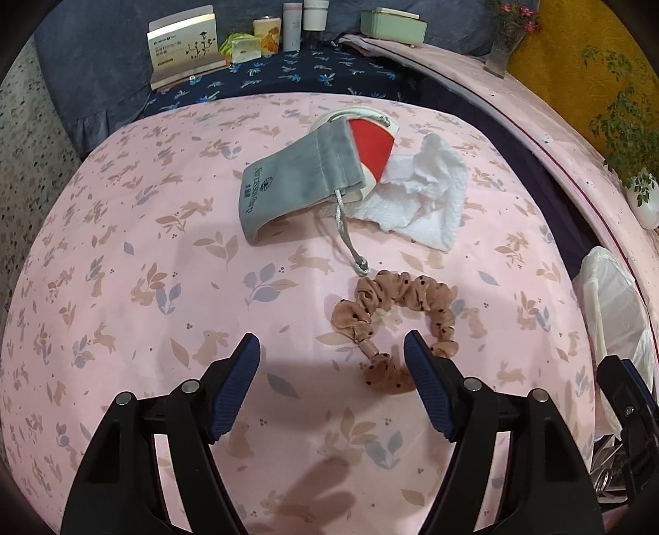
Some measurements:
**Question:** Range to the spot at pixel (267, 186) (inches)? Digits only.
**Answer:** 6.4

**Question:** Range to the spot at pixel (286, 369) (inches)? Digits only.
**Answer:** 5.2

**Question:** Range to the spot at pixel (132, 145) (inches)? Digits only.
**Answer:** 9.9

